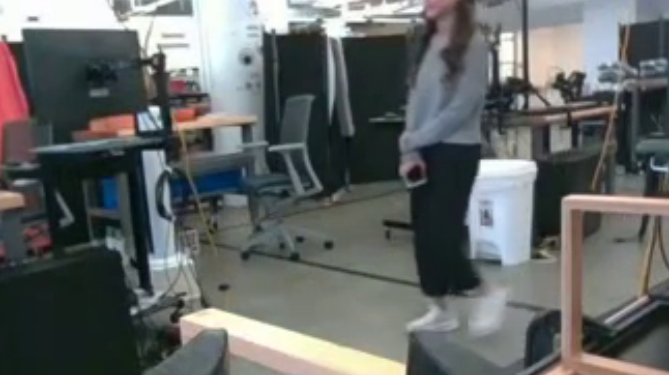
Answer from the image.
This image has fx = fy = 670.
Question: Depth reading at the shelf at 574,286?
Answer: 60 cm

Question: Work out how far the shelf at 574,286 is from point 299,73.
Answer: 438 cm

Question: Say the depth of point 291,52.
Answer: 481 cm

